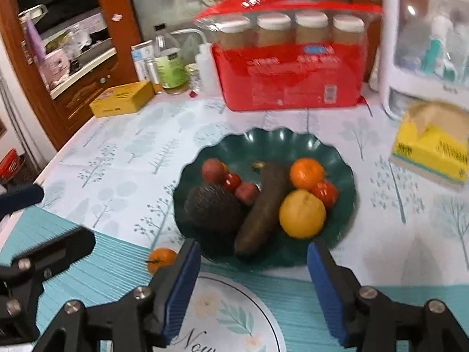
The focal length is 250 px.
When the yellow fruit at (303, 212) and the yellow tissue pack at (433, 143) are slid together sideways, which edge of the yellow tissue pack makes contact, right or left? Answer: left
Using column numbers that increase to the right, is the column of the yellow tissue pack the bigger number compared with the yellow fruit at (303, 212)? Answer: yes
